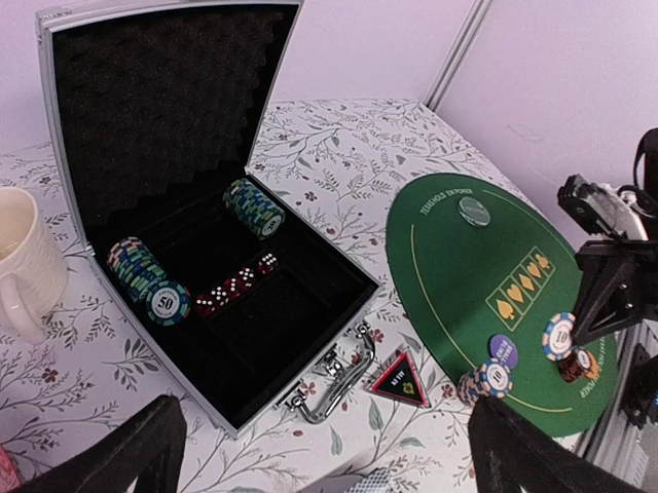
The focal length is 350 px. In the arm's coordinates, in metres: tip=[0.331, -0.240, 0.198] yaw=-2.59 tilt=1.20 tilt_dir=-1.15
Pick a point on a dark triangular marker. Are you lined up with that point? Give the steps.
Dark triangular marker: pixel (398, 382)
Where the gripper would land, going straight down: (250, 468)
Error right in the image ≈ 0.131 m
Error up in the image ≈ 0.086 m
Image right, in the arm's axes = (cos(yaw), sin(yaw)) = (cos(-2.59), sin(-2.59)) = (-0.852, -0.524)
Image up, in the arm's axes = (-sin(yaw), cos(yaw)) = (0.524, -0.852)
Move = error right * image right + error up * image up = 0.131 * (-0.852, -0.524) + 0.086 * (0.524, -0.852) = (-0.067, -0.142) m
New position = tip + move = (0.331, -0.240) + (-0.067, -0.142) = (0.264, -0.382) m
Length of the move = sqrt((-0.067)^2 + (-0.142)^2) = 0.157 m
Lined up (within 0.02 m)? 0.157 >= 0.02, so no
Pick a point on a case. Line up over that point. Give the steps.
Case: pixel (156, 87)
Where the gripper would land, going straight down: (250, 468)
Error right in the image ≈ -0.126 m
Error up in the image ≈ 0.210 m
Image right, in the arm's axes = (cos(yaw), sin(yaw)) = (cos(-2.59), sin(-2.59)) = (-0.852, -0.524)
Image up, in the arm's axes = (-sin(yaw), cos(yaw)) = (0.524, -0.852)
Move = error right * image right + error up * image up = -0.126 * (-0.852, -0.524) + 0.210 * (0.524, -0.852) = (0.217, -0.113) m
New position = tip + move = (0.331, -0.240) + (0.217, -0.113) = (0.548, -0.353) m
Length of the move = sqrt(0.217^2 + (-0.113)^2) = 0.245 m
Lined up already (within 0.02 m)? 0.245 >= 0.02, so no
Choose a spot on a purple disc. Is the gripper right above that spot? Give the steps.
Purple disc: pixel (501, 346)
Where the gripper would land, going straight down: (250, 468)
Error right in the image ≈ 0.280 m
Error up in the image ≈ 0.134 m
Image right, in the arm's axes = (cos(yaw), sin(yaw)) = (cos(-2.59), sin(-2.59)) = (-0.852, -0.524)
Image up, in the arm's axes = (-sin(yaw), cos(yaw)) = (0.524, -0.852)
Move = error right * image right + error up * image up = 0.280 * (-0.852, -0.524) + 0.134 * (0.524, -0.852) = (-0.168, -0.261) m
New position = tip + move = (0.331, -0.240) + (-0.168, -0.261) = (0.163, -0.501) m
Length of the move = sqrt((-0.168)^2 + (-0.261)^2) = 0.310 m
Lined up (within 0.02 m)? 0.310 >= 0.02, so no
